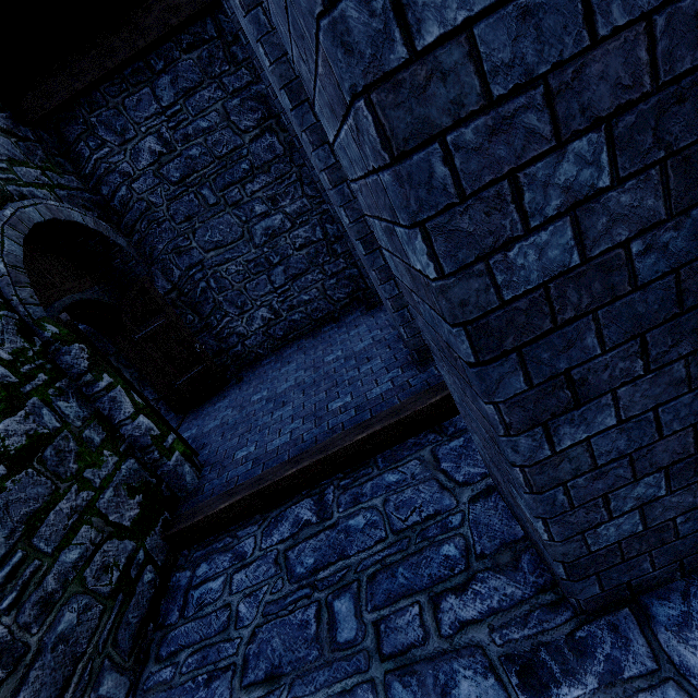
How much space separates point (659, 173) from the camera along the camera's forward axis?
42.0 inches

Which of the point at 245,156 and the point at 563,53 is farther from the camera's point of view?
the point at 245,156

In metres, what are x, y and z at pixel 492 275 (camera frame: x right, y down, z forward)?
(0.47, -0.24, 1.14)

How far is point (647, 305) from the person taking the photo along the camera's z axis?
1242mm

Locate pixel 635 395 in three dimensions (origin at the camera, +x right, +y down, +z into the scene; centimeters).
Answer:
(115, 19, 140)

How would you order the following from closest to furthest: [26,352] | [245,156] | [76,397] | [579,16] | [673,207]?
[579,16] < [673,207] < [26,352] < [76,397] < [245,156]

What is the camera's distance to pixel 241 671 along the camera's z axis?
2711mm

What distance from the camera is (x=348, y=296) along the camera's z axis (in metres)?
7.47

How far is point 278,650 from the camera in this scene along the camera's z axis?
8.87ft

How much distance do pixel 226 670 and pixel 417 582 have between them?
66.8 inches

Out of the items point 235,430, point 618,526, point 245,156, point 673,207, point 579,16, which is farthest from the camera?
point 245,156

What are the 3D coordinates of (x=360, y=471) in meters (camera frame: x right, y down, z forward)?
(0.13, 1.36, 3.87)

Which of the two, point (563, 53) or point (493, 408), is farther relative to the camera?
point (493, 408)

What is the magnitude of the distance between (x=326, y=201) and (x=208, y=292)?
120 inches

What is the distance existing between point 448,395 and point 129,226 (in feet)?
21.3

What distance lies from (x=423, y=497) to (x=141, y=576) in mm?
3032

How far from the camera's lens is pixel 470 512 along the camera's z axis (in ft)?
9.41

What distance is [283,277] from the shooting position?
7.18 metres

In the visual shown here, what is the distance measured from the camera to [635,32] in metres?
0.92

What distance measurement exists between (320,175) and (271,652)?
4496 millimetres

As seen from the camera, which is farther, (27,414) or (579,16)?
(27,414)

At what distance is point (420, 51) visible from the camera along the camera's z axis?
2.90ft

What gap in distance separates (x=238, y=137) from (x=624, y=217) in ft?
21.8
